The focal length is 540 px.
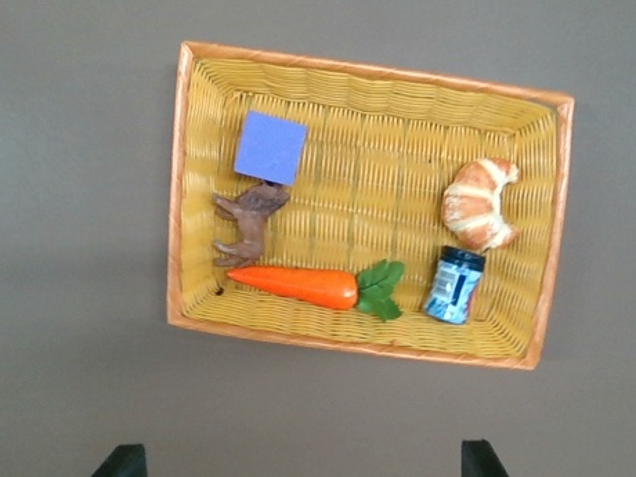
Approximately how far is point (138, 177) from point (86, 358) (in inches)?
8.55

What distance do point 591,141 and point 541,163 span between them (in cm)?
8.5

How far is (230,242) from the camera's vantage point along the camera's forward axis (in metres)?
0.599

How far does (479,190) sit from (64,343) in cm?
49.3

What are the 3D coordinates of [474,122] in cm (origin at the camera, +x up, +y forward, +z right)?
(12.5, 57.3, 16.9)

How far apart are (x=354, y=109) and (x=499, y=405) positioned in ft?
1.253

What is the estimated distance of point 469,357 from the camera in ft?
1.835

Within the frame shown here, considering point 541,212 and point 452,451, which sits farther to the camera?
point 452,451

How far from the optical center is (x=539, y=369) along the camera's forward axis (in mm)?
613

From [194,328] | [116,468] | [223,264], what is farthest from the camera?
[223,264]

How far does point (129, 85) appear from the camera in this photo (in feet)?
1.946

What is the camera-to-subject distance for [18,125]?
0.599m

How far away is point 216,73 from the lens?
550mm

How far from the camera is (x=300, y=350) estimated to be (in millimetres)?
614

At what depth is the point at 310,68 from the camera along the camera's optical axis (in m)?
0.524

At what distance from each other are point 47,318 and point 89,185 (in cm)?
15.9

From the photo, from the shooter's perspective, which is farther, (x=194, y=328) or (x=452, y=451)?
(x=452, y=451)

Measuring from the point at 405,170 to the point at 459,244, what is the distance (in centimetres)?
10.3

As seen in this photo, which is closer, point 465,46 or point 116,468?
point 116,468

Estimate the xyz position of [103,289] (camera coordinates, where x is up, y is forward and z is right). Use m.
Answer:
(-0.058, 0.613, -0.243)

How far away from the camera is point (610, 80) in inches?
22.95

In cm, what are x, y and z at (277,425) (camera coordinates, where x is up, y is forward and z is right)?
(-21.9, 62.2, -4.7)

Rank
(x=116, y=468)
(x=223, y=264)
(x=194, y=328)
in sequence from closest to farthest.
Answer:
(x=116, y=468), (x=194, y=328), (x=223, y=264)
